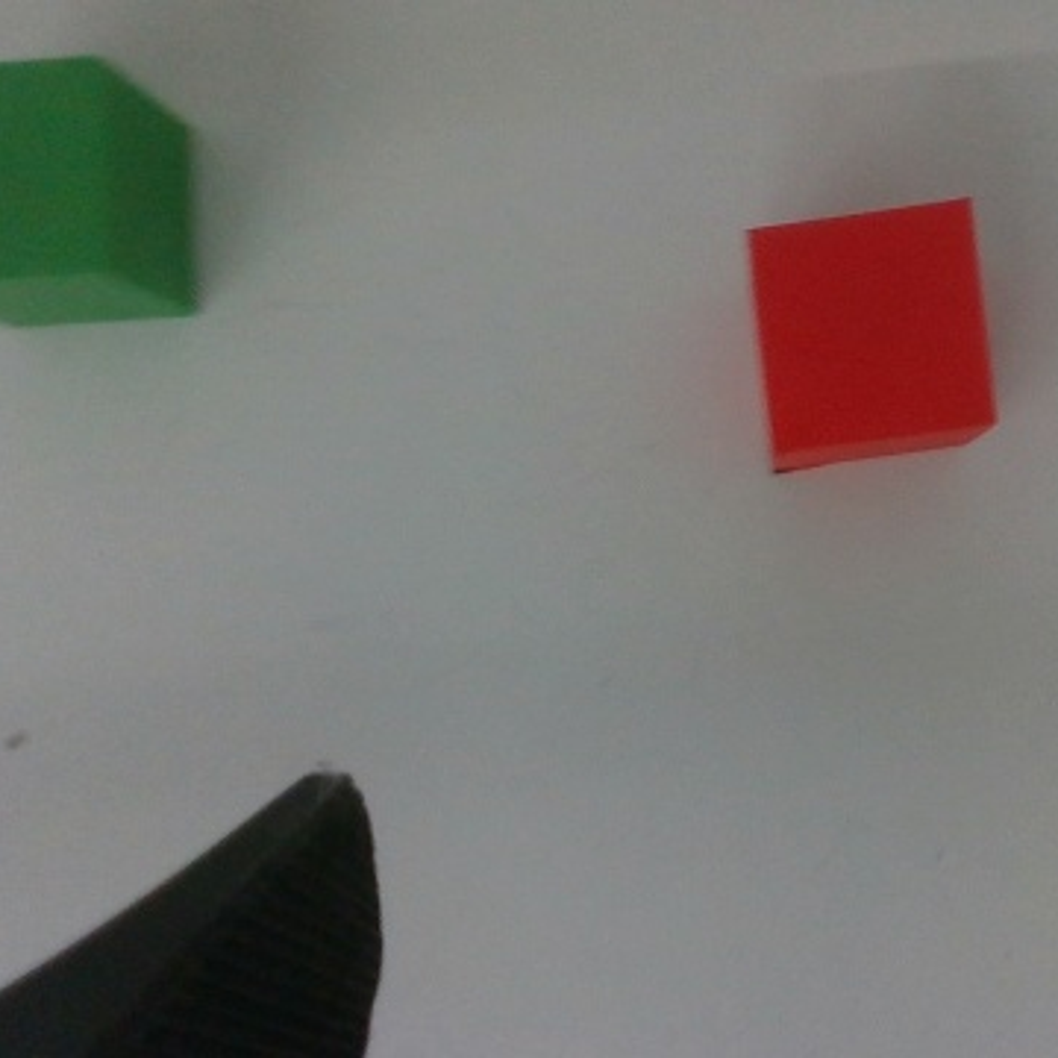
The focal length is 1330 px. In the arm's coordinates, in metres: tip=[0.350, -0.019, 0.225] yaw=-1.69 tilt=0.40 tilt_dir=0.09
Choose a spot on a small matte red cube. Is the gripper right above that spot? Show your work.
Small matte red cube: at (871, 330)
Spot straight below the gripper: (806, 687)
Error right in the picture ≈ 0.014 m
Error up in the picture ≈ 0.081 m
Picture right, in the arm's axes = (cos(yaw), sin(yaw)) = (cos(-1.69), sin(-1.69)) = (-0.119, -0.993)
Picture up, in the arm's axes = (-sin(yaw), cos(yaw)) = (0.993, -0.119)
Move = error right × picture right + error up × picture up = 0.014 × (-0.119, -0.993) + 0.081 × (0.993, -0.119) = (0.079, -0.024) m
Goal = tip + move = (0.350, -0.019) + (0.079, -0.024) = (0.429, -0.043) m
Length of the move = √(0.079² + (-0.024)²) = 0.083 m
Lined up (within 0.02 m)? 0.083 ≥ 0.02, so no
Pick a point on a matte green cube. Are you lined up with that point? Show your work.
Matte green cube: at (42, 189)
Spot straight below the gripper: (806, 687)
Error right in the picture ≈ -0.168 m
Error up in the picture ≈ 0.113 m
Picture right, in the arm's axes = (cos(yaw), sin(yaw)) = (cos(-1.69), sin(-1.69)) = (-0.119, -0.993)
Picture up, in the arm's axes = (-sin(yaw), cos(yaw)) = (0.993, -0.119)
Move = error right × picture right + error up × picture up = -0.168 × (-0.119, -0.993) + 0.113 × (0.993, -0.119) = (0.132, 0.153) m
Goal = tip + move = (0.350, -0.019) + (0.132, 0.153) = (0.482, 0.134) m
Length of the move = √(0.132² + 0.153²) = 0.202 m
Lined up (within 0.02 m)? 0.202 ≥ 0.02, so no
